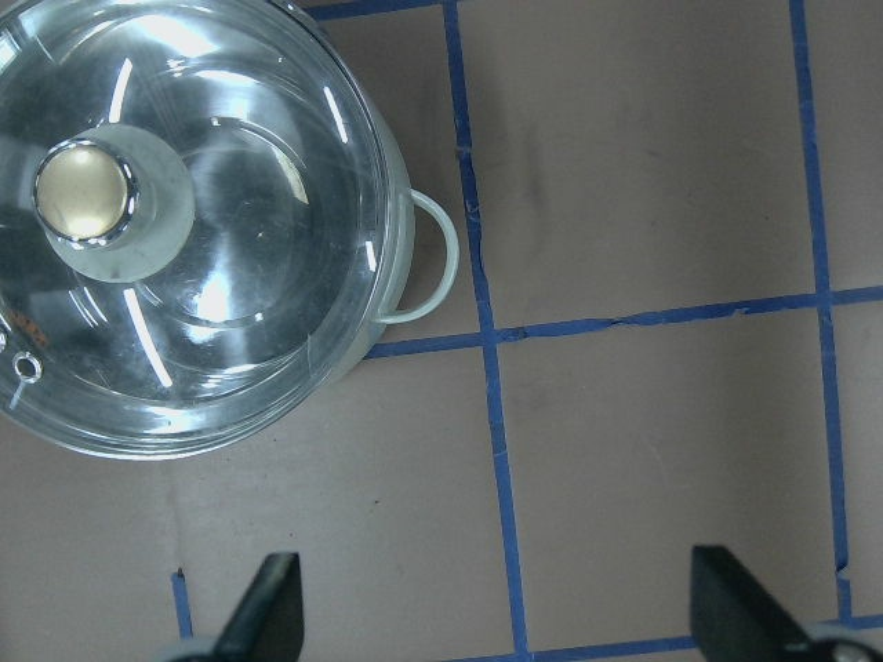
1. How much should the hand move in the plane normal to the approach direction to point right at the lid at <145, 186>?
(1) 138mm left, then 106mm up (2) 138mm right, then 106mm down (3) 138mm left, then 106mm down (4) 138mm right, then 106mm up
1
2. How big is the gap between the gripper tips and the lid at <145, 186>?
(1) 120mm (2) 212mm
2
